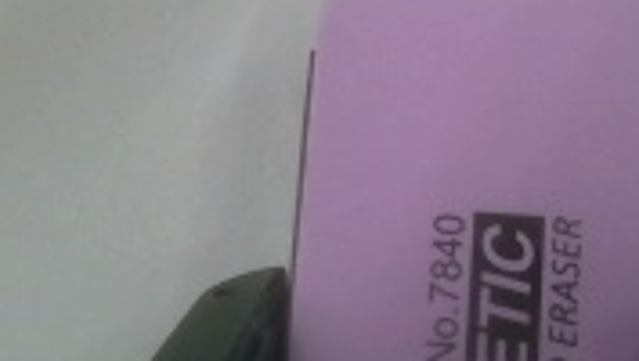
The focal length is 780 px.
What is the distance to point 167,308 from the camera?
0.122 metres

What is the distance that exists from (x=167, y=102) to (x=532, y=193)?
69 millimetres

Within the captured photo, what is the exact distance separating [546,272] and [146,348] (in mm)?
67

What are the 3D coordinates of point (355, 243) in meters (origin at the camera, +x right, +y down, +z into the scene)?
(0.004, 0.007, 0.080)

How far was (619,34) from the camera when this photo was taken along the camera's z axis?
3.28 inches

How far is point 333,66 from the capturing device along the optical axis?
0.085 m

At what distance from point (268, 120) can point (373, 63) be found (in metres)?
0.045

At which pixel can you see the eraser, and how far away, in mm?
[496,351], 76 mm

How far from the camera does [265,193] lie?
0.410 ft

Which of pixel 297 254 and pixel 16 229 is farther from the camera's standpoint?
pixel 16 229

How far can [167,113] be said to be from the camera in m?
0.130

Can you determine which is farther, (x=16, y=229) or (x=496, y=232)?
(x=16, y=229)

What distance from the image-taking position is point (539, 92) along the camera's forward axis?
8.2cm

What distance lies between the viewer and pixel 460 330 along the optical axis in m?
0.077

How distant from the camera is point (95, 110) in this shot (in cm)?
13.1

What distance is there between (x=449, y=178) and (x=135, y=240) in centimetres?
6.1

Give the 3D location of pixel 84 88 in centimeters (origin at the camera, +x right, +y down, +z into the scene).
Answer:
(-3.7, -1.4, 13.2)
